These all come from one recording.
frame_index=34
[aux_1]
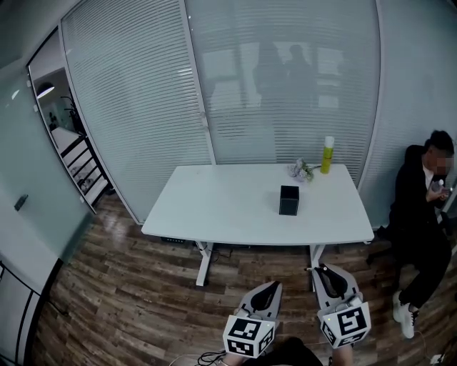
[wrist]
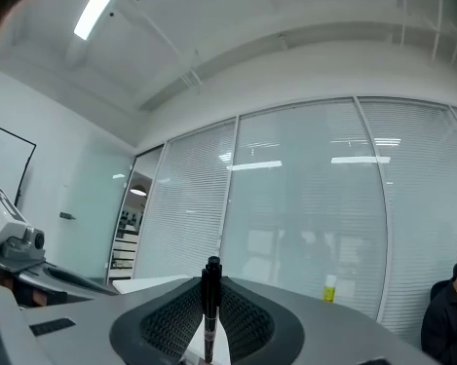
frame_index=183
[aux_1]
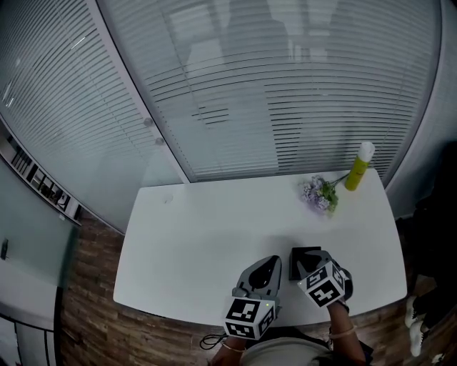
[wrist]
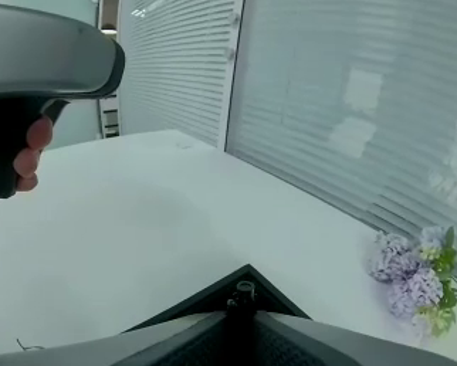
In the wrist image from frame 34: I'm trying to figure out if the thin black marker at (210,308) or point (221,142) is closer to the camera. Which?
thin black marker at (210,308)
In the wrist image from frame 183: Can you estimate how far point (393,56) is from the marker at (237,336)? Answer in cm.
46
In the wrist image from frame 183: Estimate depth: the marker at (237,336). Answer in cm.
9
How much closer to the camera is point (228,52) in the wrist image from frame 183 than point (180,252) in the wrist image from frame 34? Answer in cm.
59
